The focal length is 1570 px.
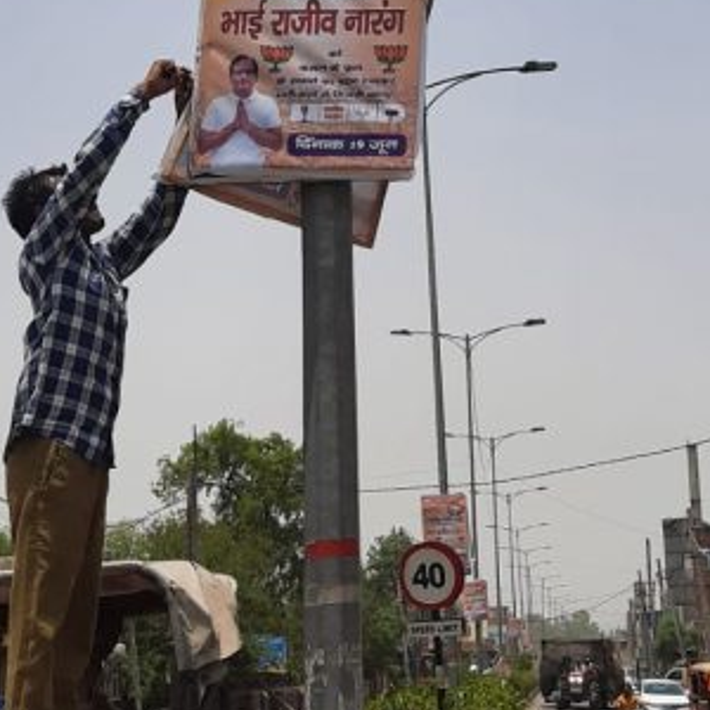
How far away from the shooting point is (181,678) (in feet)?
22.2

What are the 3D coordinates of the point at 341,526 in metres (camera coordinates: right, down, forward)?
(-0.04, 0.49, 4.46)

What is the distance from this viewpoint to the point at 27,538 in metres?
4.89

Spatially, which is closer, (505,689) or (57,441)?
(57,441)

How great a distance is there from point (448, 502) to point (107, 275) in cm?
1683

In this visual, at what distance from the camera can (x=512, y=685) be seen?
13502 mm

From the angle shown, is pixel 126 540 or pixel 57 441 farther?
pixel 126 540

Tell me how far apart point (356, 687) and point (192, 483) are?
4444cm

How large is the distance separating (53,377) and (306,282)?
89cm

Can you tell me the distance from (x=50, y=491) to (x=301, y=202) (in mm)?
1189

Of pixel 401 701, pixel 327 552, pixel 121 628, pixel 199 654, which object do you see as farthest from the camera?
pixel 401 701

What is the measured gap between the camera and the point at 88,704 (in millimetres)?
7114

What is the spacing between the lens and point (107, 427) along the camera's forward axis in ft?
16.5

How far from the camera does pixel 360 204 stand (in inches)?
193

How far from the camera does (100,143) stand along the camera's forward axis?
4884mm

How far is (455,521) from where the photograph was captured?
71.7 feet

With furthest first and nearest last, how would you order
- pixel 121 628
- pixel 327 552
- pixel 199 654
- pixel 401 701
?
pixel 401 701 → pixel 121 628 → pixel 199 654 → pixel 327 552

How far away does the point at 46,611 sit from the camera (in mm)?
4836

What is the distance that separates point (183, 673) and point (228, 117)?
300 centimetres

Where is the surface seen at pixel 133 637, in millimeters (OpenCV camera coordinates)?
(-1195, 1524, 8450)

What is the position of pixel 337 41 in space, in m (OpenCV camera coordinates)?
(-0.05, -0.91, 4.55)

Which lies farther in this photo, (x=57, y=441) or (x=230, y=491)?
(x=230, y=491)

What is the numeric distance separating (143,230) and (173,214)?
5.1 inches
